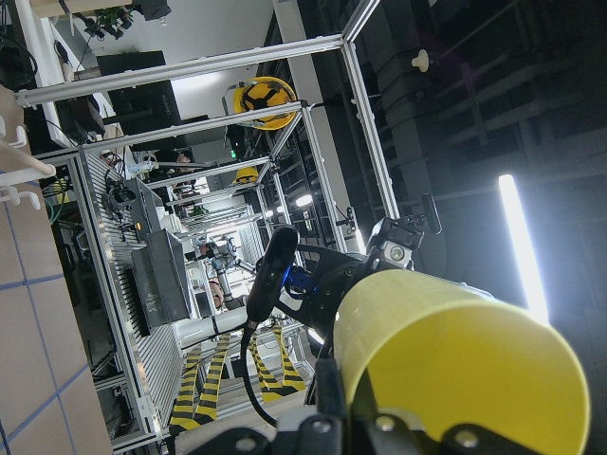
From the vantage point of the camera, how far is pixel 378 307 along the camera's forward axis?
0.153m

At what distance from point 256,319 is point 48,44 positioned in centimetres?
215.9

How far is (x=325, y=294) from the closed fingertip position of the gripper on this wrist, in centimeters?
18.2

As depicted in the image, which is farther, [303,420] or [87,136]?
[87,136]

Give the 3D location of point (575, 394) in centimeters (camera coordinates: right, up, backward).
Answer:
(9.0, -5.5, -14.6)

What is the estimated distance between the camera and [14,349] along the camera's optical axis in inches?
31.05

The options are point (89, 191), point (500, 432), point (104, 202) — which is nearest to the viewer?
point (500, 432)

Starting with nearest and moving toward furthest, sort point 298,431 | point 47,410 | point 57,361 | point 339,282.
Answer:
point 298,431 < point 339,282 < point 47,410 < point 57,361

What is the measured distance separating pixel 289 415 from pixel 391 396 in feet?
0.302

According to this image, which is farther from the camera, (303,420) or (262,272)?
(262,272)

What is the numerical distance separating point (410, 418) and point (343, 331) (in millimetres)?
44

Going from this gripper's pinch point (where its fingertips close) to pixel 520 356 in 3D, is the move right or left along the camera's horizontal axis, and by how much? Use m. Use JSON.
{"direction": "right", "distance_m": 0.067}

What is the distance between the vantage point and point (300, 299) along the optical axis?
0.370 m

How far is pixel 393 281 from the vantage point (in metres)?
0.180

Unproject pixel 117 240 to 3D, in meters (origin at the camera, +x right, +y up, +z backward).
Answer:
(-0.811, -0.047, -1.887)

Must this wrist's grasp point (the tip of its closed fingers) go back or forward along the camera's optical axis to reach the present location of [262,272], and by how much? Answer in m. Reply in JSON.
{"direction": "forward", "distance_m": 0.202}

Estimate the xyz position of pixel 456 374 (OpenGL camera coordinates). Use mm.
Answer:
(66, -64, -192)

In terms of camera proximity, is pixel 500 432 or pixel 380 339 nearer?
pixel 380 339

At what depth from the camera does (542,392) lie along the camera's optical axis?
0.519 feet

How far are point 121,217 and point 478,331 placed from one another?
80.73 inches

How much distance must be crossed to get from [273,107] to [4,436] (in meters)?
1.442

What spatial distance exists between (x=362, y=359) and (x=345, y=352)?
1.9 cm

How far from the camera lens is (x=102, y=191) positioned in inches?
74.50

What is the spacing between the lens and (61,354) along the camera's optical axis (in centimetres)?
98.8

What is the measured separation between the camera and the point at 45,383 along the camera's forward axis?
87.3cm

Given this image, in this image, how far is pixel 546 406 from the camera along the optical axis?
0.515 ft

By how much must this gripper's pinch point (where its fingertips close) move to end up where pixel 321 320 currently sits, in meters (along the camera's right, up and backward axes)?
(0.000, -0.014, -0.181)
